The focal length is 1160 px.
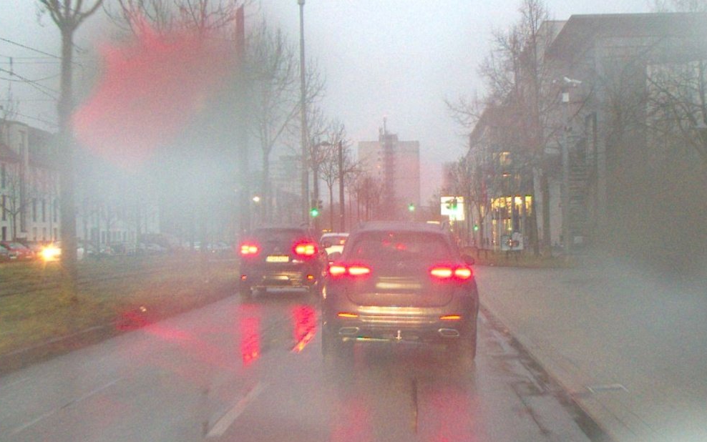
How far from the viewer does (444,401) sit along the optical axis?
12.7 metres

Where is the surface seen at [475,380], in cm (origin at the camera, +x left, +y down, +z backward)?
(-136, 168, -1276)

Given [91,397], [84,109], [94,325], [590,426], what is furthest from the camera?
[84,109]

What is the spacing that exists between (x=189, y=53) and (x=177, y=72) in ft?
2.99

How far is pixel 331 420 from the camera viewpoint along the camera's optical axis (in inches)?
500

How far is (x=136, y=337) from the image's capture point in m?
16.8

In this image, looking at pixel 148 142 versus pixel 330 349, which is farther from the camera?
pixel 148 142

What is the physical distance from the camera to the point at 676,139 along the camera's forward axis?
49177 millimetres

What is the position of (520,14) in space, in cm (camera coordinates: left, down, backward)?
(-749, -883, -5145)

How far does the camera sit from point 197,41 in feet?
106

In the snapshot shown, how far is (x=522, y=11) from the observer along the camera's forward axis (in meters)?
51.4

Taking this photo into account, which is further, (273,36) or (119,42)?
(273,36)

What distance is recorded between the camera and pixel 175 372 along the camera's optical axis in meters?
12.6

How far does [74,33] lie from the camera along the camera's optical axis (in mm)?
19943

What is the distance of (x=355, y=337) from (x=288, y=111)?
3374cm

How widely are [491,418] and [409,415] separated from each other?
90 centimetres

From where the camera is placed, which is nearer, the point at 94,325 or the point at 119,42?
the point at 94,325

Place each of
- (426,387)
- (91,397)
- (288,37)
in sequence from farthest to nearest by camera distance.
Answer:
(288,37)
(426,387)
(91,397)

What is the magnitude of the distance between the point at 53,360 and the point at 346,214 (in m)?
3.91

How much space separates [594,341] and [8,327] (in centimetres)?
782

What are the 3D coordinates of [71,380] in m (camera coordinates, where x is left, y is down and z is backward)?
(2.82, 1.53, -11.85)

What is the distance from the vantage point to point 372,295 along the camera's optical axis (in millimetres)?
12879

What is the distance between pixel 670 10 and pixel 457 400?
9.51m
